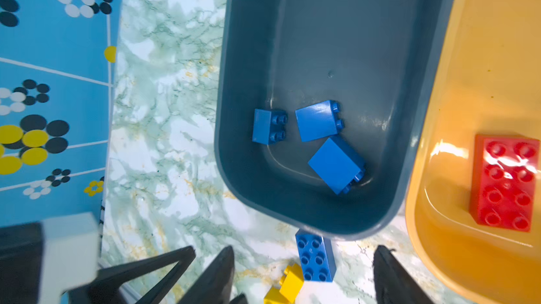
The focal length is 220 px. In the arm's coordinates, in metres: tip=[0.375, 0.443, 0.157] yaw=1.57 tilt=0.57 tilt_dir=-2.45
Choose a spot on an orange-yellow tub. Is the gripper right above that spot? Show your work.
Orange-yellow tub: pixel (516, 83)
Going straight down, the gripper lands at: (343, 191)
Error right in the picture ~ 0.126 m
Error up in the picture ~ 0.084 m
Picture right, in the arm's axes = (cos(yaw), sin(yaw)) = (cos(1.57), sin(1.57)) = (0.001, 1.000)
Picture up, in the arm's axes = (-sin(yaw), cos(yaw)) = (-1.000, 0.001)
Move = error right * picture right + error up * picture up = 0.126 * (0.001, 1.000) + 0.084 * (-1.000, 0.001) = (-0.084, 0.126) m
Goal = tip + move = (0.375, 0.443) + (-0.084, 0.126) = (0.291, 0.569) m
Length of the move = sqrt((-0.084)**2 + 0.126**2) = 0.151 m
Lined up (within 0.02 m)? 0.151 >= 0.02, so no
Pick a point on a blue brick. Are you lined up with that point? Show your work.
Blue brick: pixel (318, 122)
Going straight down, the gripper lands at: (343, 191)
Error right in the picture ~ -0.026 m
Error up in the picture ~ 0.057 m
Picture right, in the arm's axes = (cos(yaw), sin(yaw)) = (cos(1.57), sin(1.57)) = (0.001, 1.000)
Picture up, in the arm's axes = (-sin(yaw), cos(yaw)) = (-1.000, 0.001)
Move = error right * picture right + error up * picture up = -0.026 * (0.001, 1.000) + 0.057 * (-1.000, 0.001) = (-0.057, -0.026) m
Goal = tip + move = (0.375, 0.443) + (-0.057, -0.026) = (0.318, 0.417) m
Length of the move = sqrt((-0.057)**2 + (-0.026)**2) = 0.063 m
Lined up (within 0.02 m)? 0.063 >= 0.02, so no
